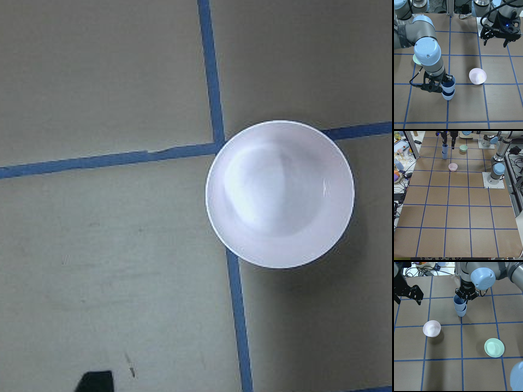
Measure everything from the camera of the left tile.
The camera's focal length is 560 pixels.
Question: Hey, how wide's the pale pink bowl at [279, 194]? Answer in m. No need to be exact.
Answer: roughly 0.12 m

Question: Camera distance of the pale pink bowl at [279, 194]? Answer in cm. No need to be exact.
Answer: roughly 49 cm

